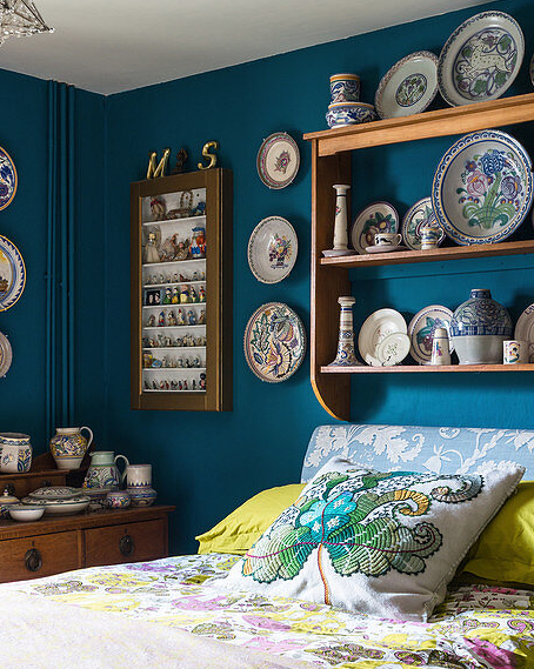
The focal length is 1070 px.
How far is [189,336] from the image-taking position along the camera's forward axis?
14.9 feet

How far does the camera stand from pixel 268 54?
171 inches

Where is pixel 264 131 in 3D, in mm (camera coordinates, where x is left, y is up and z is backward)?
(9, 813, -4356)

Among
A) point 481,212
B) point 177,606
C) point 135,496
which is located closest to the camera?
point 177,606

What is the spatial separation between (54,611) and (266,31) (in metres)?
2.38

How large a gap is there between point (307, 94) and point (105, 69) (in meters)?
0.92

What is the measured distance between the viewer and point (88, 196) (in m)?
4.91

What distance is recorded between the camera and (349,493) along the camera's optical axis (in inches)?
116

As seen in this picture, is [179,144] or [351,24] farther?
[179,144]

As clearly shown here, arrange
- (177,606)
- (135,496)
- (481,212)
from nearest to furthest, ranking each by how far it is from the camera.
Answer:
(177,606), (481,212), (135,496)

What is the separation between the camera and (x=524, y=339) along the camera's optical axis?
3509mm

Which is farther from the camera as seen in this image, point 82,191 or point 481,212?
point 82,191

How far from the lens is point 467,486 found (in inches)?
114

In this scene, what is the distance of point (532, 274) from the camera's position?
3511 mm

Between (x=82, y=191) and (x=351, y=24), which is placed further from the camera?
(x=82, y=191)

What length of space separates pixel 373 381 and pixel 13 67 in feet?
6.56

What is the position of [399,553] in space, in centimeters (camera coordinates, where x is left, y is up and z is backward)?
(-34, -56, -269)

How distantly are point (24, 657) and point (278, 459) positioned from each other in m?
2.18

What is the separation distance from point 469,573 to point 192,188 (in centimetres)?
225

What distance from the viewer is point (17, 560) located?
3874mm

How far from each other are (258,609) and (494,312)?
4.31 ft

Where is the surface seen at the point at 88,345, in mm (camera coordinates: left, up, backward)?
(799, -50, -4884)

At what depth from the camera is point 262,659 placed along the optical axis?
2.10 m
